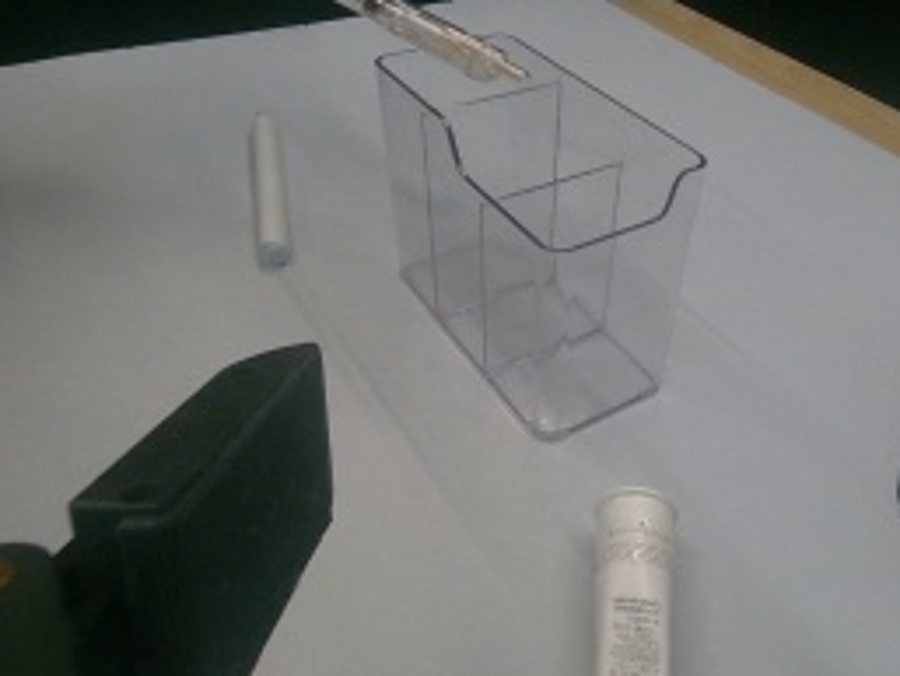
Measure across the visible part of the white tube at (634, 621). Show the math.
Physical size ≈ 1.8 cm
Edge pixels: (602, 621), (668, 622)
Apparent size = √((668 − 602)² + (622 − 621)²) = 66 px
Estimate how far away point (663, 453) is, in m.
0.282
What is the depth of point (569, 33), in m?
0.604
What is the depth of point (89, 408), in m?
0.287
